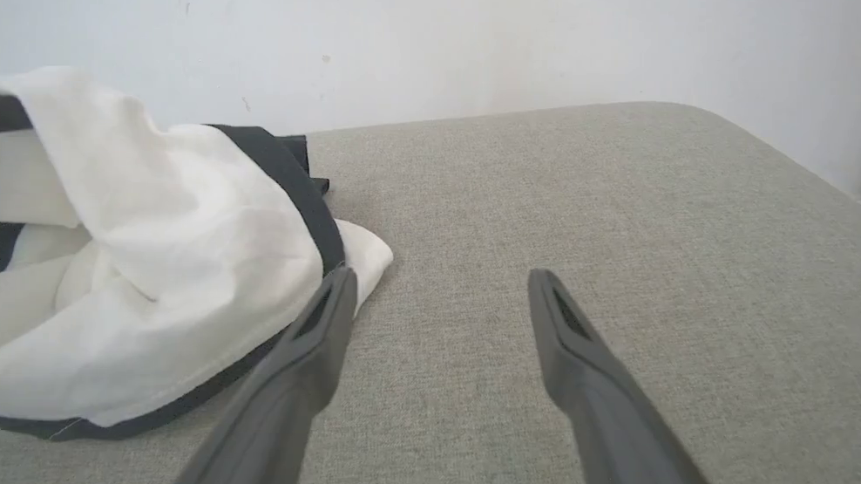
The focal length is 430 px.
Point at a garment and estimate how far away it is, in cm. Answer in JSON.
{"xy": [151, 259], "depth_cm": 16.1}
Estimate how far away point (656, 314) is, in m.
0.22
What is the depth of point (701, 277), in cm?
23.7
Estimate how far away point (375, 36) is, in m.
0.55
